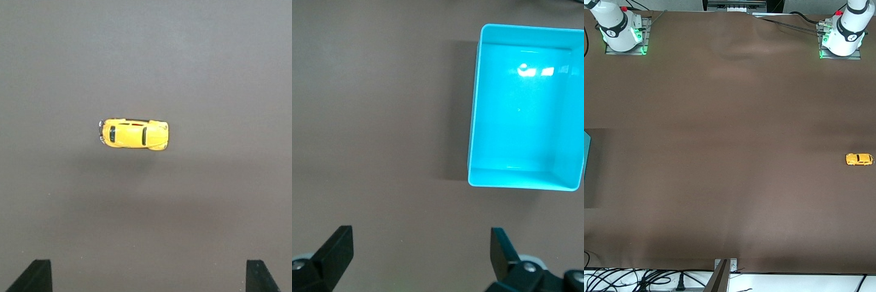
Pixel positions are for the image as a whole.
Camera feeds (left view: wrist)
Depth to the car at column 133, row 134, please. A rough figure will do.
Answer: Approx. 52cm
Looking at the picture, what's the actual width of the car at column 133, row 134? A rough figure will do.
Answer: Approx. 4cm
